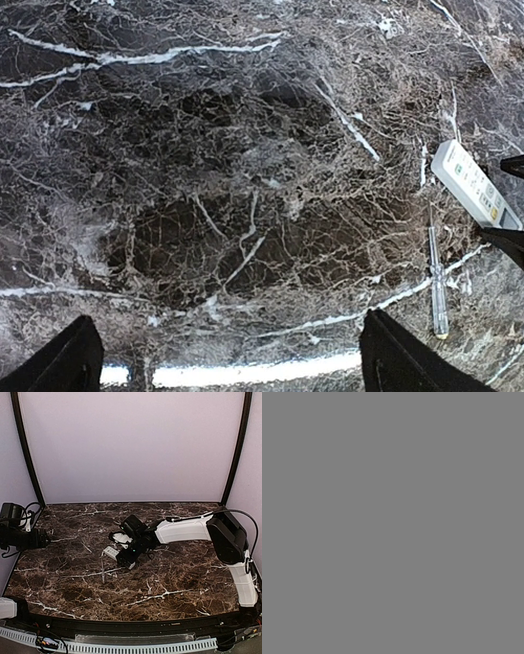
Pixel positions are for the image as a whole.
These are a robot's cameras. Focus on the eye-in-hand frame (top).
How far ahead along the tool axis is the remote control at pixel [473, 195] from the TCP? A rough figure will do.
18cm
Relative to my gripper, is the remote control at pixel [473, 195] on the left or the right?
Right
